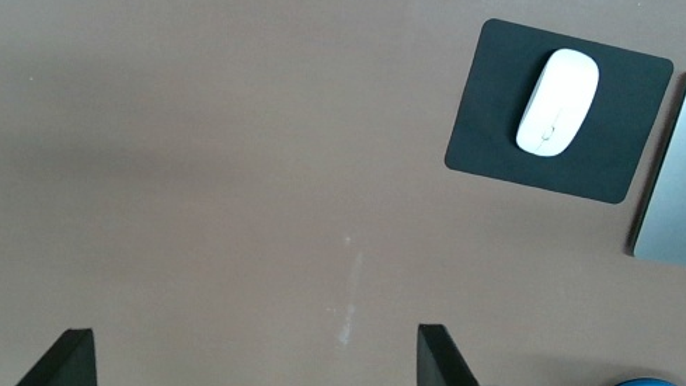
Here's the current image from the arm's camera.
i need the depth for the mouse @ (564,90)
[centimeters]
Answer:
roughly 53.8 centimeters
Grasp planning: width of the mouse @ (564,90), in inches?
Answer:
roughly 2.3 inches
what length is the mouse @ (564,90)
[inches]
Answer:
roughly 4.3 inches
